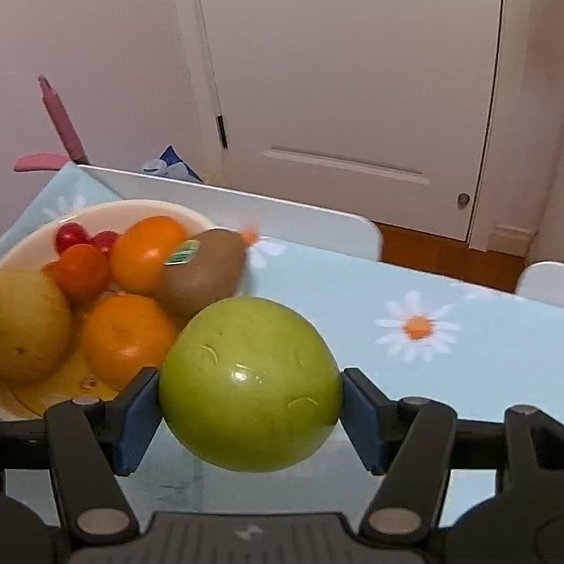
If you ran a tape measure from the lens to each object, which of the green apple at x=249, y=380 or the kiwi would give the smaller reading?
the green apple

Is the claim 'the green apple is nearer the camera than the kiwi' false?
no

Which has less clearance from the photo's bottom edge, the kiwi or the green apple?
the green apple

